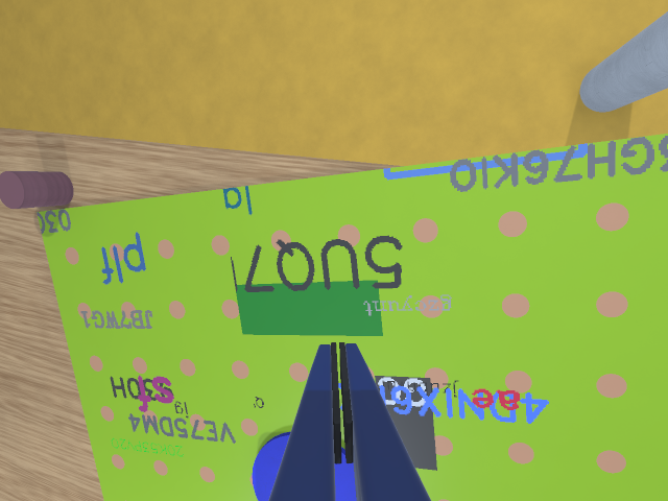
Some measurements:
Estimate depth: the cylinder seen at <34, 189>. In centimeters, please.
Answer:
26
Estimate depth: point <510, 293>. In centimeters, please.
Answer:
21
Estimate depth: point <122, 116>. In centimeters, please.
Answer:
106
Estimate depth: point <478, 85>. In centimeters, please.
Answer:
79
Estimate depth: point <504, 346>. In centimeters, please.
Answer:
21
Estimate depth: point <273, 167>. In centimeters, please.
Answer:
24
